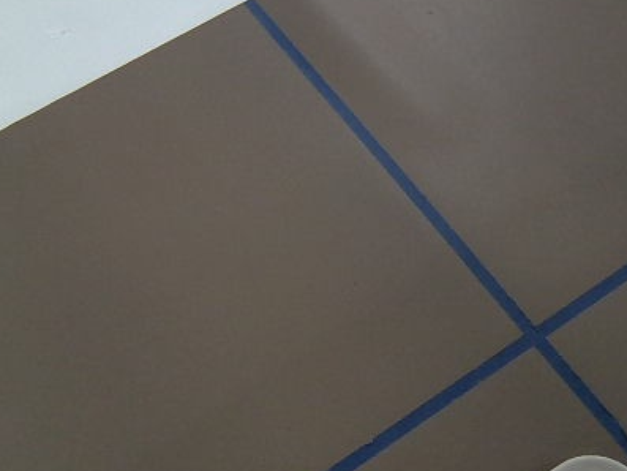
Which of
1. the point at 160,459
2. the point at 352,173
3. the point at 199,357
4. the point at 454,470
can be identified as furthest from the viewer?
the point at 352,173

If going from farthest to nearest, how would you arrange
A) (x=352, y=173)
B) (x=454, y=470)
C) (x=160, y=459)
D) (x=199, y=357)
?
(x=352, y=173)
(x=199, y=357)
(x=160, y=459)
(x=454, y=470)

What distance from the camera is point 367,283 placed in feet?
1.719

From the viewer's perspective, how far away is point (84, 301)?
0.546m

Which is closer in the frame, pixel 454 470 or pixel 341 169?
pixel 454 470

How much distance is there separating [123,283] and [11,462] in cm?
14.2

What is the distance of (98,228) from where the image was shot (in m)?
0.576

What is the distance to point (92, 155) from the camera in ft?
2.004

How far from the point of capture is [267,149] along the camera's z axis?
59.3 cm

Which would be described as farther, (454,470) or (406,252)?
(406,252)

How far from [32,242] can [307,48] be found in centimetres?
27.5

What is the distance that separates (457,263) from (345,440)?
5.88 inches

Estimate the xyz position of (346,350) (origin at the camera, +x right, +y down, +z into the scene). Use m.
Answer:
(0.023, 0.079, 0.501)

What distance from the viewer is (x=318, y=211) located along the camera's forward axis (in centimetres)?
55.9

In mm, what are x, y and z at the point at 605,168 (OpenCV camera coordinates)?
(220, -51, 545)

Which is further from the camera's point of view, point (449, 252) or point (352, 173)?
point (352, 173)

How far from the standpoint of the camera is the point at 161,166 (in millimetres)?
597

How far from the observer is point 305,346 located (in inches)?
19.94

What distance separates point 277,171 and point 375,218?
0.089 m

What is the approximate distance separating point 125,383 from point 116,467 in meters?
0.057

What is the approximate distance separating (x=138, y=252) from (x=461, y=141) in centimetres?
26.2

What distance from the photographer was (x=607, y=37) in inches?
23.85

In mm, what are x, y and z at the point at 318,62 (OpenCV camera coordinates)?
(4, -146, 631)
